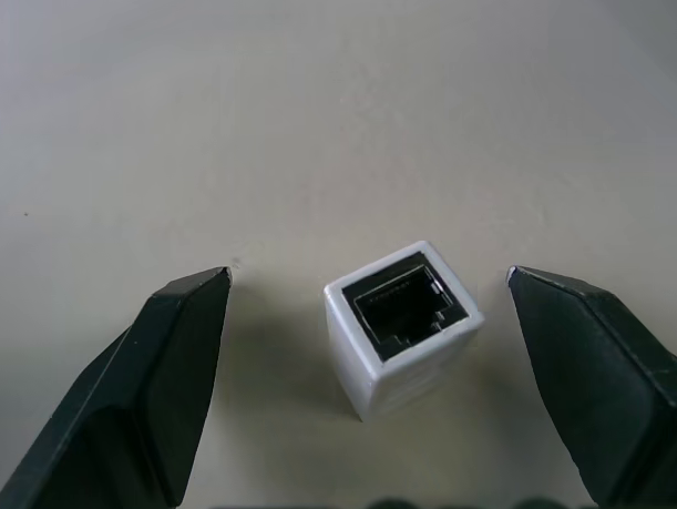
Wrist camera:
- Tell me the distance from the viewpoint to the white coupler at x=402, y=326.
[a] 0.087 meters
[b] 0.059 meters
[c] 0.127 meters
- [a]
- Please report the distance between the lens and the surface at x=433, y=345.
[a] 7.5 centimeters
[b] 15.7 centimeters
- [a]
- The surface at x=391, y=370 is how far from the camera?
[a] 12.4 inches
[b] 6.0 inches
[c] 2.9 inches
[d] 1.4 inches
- [c]
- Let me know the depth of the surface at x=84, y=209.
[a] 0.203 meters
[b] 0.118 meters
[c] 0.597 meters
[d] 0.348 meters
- [b]
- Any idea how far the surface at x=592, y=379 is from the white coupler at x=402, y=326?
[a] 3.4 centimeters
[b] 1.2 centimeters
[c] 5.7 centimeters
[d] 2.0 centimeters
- [a]
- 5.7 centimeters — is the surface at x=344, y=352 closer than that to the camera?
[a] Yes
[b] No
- [b]
